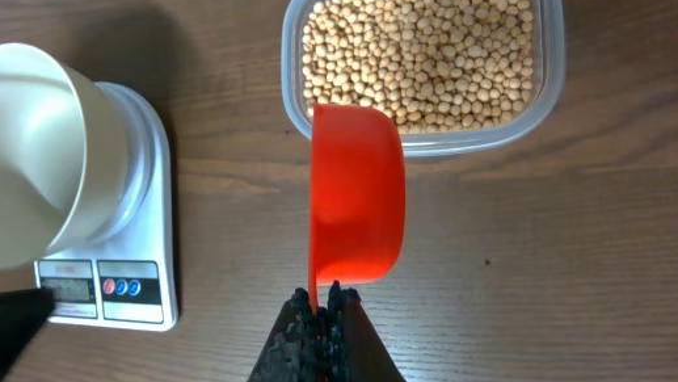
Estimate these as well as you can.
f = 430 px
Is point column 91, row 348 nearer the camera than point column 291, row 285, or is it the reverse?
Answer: Point column 291, row 285.
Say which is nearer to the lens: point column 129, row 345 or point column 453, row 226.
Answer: Point column 453, row 226.
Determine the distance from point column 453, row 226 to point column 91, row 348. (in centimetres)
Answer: Roughly 35.4 cm.
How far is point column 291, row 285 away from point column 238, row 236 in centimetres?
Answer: Roughly 6.1 cm.
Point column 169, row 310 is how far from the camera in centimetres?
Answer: Roughly 35.3 cm.
